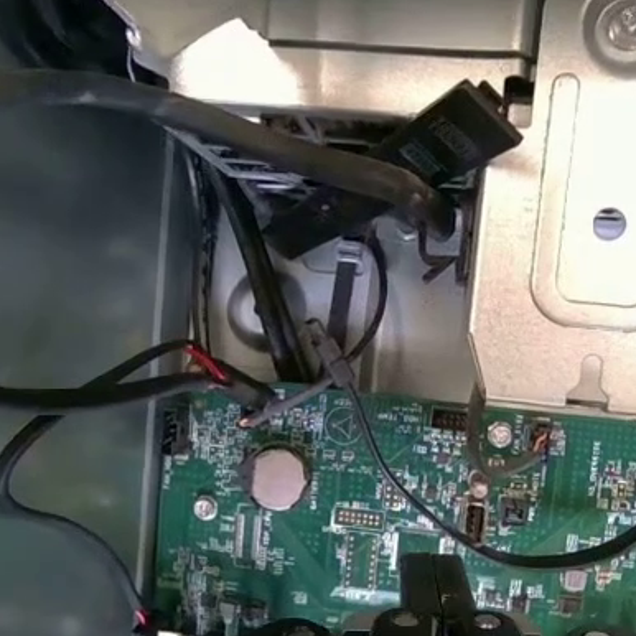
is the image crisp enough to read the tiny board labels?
Mostly not, the small print is soft and hard to make out.
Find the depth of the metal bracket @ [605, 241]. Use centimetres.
approx. 12.3 centimetres
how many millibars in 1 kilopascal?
10 millibars
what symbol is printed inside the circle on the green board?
a triangle
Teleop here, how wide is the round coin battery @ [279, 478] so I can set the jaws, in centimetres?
approx. 2.2 centimetres
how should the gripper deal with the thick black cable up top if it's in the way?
Move it aside gently without tugging on its ends or bending it sharply.
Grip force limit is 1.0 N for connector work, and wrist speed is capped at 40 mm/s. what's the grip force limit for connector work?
1.0 N
